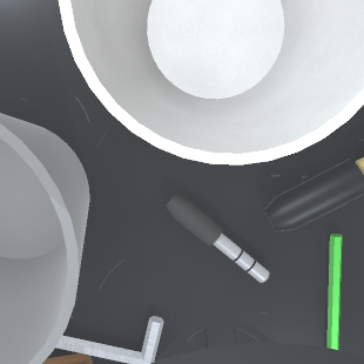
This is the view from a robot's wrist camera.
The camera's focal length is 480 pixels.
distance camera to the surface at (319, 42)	16.1 centimeters.
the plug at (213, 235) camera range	20.5 centimeters.
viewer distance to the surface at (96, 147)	20.8 centimeters.
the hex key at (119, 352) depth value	22.0 centimeters.
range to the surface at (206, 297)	22.0 centimeters.
